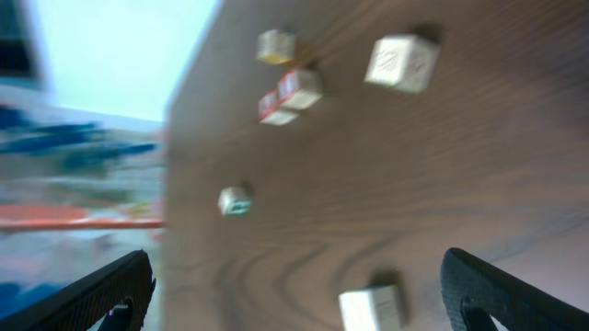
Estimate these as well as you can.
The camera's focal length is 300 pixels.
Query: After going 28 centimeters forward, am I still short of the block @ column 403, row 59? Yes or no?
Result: No
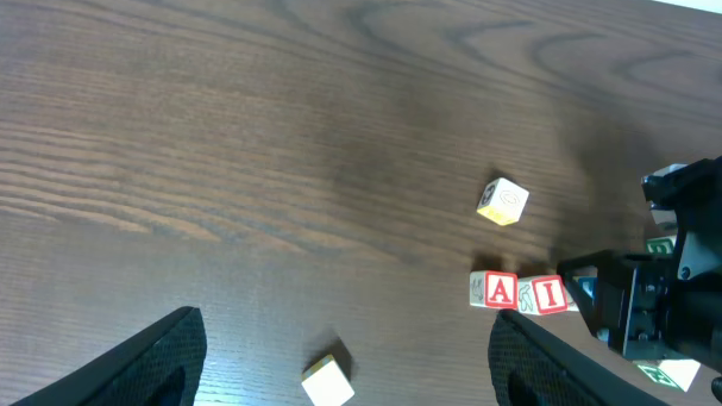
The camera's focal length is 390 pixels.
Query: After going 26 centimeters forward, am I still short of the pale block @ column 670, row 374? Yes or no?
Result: No
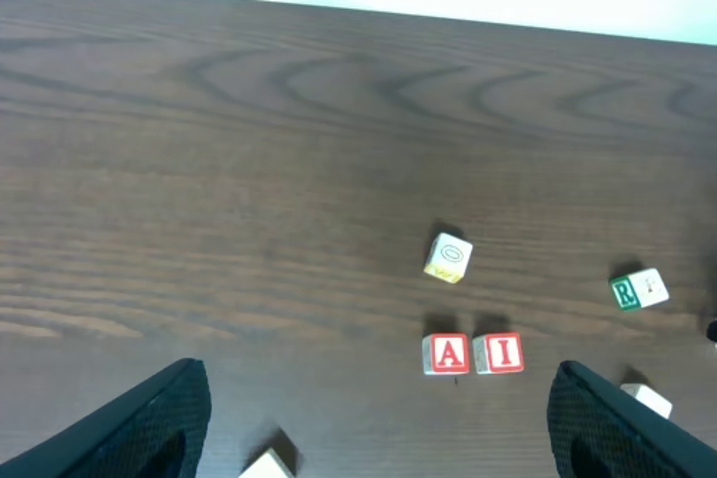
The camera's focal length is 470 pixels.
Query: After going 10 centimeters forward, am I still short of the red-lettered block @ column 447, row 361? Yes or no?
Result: Yes
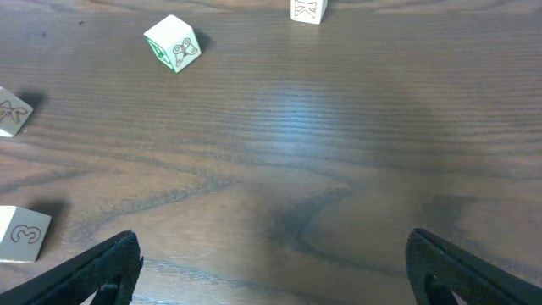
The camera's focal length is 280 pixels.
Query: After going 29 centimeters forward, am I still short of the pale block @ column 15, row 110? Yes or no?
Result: No
